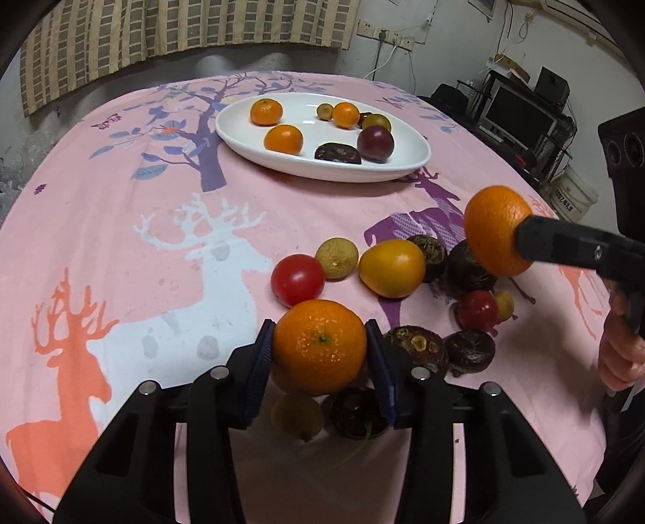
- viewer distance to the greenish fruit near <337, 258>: 15cm.
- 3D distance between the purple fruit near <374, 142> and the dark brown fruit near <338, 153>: 6cm.
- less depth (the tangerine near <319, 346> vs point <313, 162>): The tangerine near <319, 346>.
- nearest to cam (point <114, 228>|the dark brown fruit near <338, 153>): Point <114, 228>.
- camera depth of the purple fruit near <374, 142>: 23cm.
